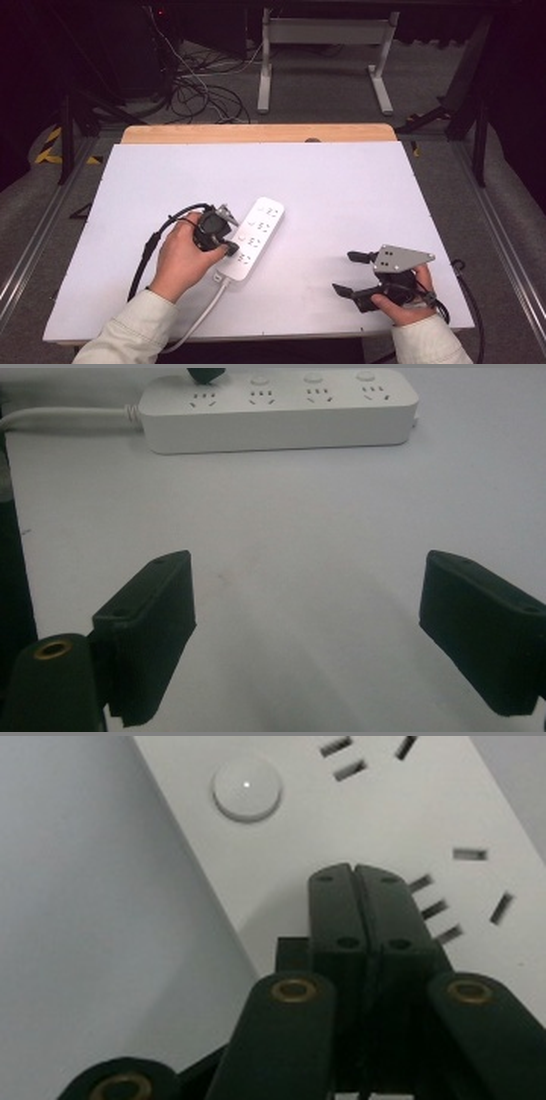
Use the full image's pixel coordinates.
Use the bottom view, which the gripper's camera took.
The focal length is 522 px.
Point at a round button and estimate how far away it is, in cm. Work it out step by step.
Location: (245, 789)
Edges: (224, 814), (271, 767)
Size in pixels = √((271 − 224)² + (814 − 767)²) = 66 px
Physical size ≈ 1.5 cm
Depth = focal length × physical size ÷ size in pixels = 522 × 1.5 ÷ 66 = 11.9 cm
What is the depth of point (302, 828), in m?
0.112
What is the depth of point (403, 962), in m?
0.078
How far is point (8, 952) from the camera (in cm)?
13.4
